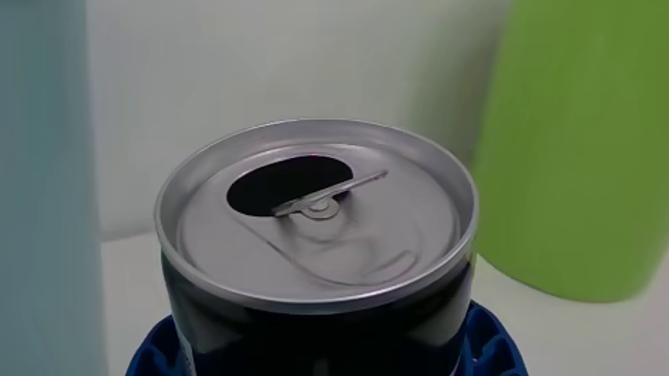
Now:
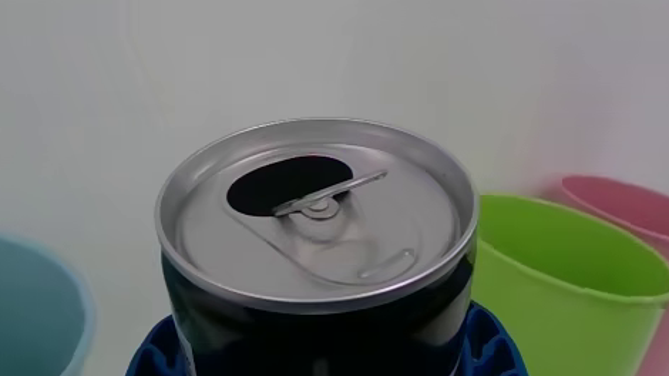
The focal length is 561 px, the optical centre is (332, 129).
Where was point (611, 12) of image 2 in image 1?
out of view
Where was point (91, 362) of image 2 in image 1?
[128, 116]
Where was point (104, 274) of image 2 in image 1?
[127, 10]
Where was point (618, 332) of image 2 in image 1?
out of view
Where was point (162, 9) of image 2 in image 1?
out of view
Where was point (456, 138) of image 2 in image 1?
out of view
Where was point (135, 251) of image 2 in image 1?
out of view
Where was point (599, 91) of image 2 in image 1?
out of view
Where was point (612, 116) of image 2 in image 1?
out of view
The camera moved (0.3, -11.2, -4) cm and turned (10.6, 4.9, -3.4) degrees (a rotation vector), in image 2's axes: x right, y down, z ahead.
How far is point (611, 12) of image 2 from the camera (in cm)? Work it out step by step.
Match in image 1: out of view, so can't triangulate
Depth by eye ≈ 53.7 cm
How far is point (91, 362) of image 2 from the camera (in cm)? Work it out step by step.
Match in image 1: (128, 116)
Lens distortion: small
With the camera's turn undone = (128, 116) rotated by (-10.6, -4.9, 3.4) degrees = (67, 208)
Shift in y = 208 - 362 = -154 px
Pixels from centre = 208 - 129 = 79 px
Depth = (focal length · move down - pixels from centre · move ahead) / shift = (561 · (-11.2) - 79 · (-4)) / (-154) = (-6283.2 - (-316)) / (-154) = -5967.2 / (-154) = 38.7 cm
